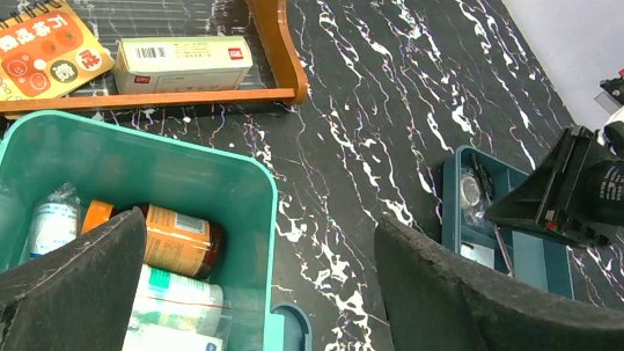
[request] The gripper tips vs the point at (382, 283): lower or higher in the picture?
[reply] Higher
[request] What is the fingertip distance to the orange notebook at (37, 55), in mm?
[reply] 322 millimetres
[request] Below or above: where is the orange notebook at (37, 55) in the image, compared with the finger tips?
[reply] Above
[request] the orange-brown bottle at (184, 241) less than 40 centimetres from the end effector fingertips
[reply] Yes
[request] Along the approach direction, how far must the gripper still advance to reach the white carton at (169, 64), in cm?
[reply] 22.9 centimetres
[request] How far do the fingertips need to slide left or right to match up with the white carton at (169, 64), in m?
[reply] Left: 0.078 metres
